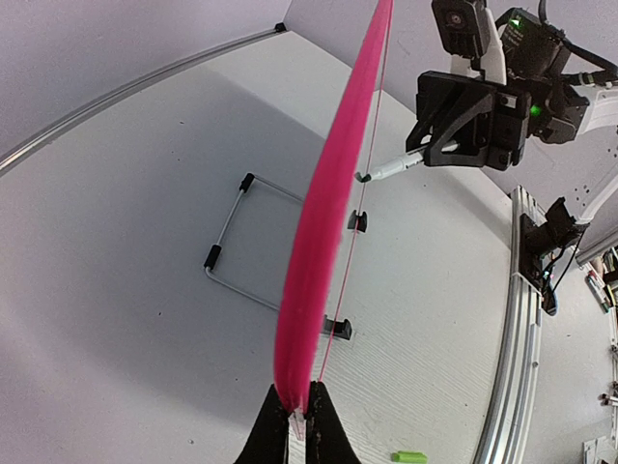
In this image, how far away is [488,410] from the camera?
0.371 meters

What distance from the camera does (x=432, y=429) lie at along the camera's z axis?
1.085 feet

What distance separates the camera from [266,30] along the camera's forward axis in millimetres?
720

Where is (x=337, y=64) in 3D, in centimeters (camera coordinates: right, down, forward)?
(8.7, -38.5, 71.6)

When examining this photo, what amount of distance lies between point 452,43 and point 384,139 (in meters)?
0.400

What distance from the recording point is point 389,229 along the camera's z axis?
47.8 cm

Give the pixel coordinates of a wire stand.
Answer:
(211, 256)

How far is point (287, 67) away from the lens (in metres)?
0.628

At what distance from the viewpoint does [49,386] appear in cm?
21.7

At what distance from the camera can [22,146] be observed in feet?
1.065

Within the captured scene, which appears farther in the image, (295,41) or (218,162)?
(295,41)

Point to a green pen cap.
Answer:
(408,457)

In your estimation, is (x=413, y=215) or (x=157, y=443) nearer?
(x=157, y=443)

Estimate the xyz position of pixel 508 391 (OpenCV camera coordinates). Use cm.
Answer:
(31.8, 25.3, 38.9)

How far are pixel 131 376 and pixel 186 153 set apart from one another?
0.287m

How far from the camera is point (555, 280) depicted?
1.965ft

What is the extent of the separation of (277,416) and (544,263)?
75.8cm

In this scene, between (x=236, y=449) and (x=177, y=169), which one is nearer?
(x=236, y=449)

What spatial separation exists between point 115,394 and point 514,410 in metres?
0.530
